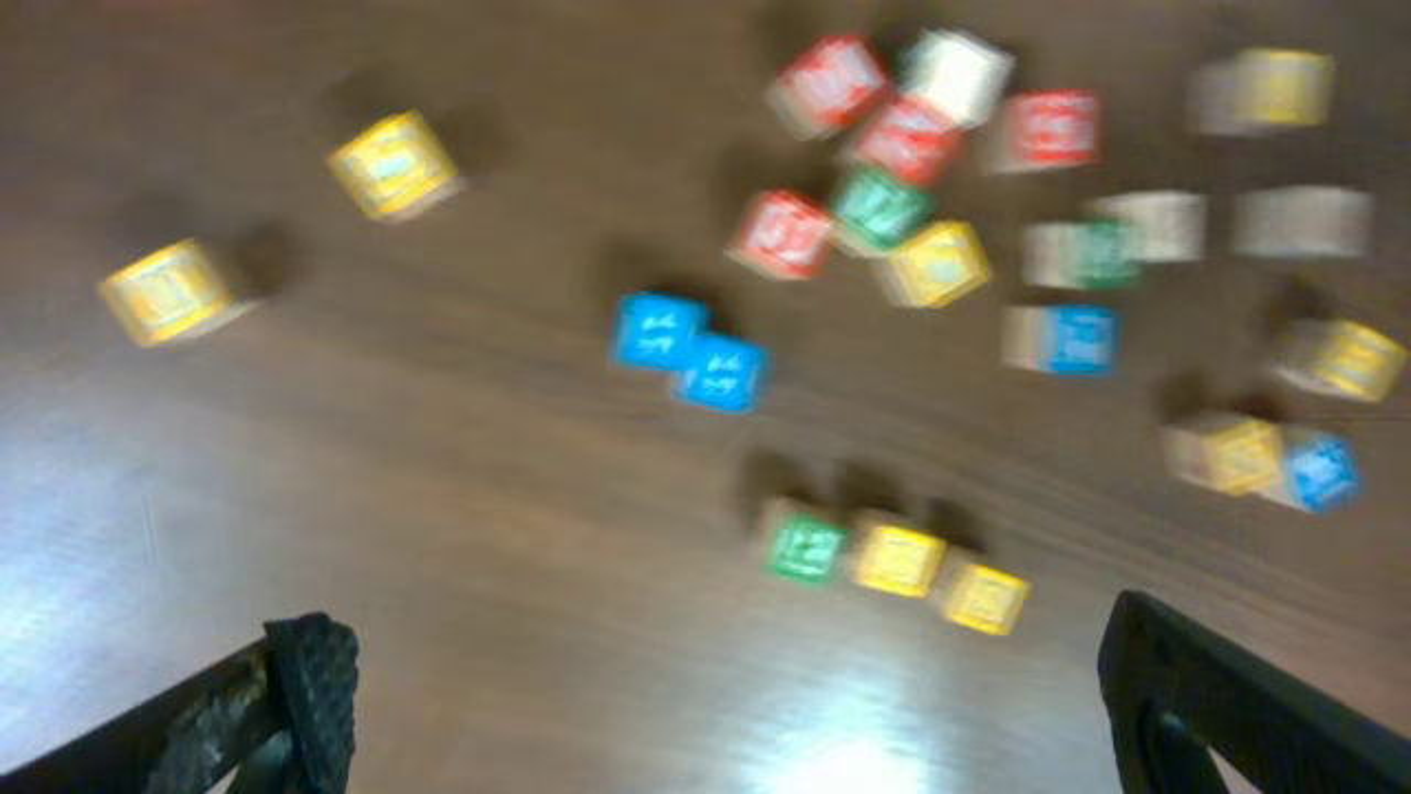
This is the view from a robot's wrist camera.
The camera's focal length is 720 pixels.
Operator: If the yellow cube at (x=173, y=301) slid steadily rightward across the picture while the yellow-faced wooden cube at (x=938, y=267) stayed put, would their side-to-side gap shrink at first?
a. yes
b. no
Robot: a
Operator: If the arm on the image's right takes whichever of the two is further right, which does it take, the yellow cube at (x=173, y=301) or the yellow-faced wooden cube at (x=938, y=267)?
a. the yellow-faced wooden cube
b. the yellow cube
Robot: a
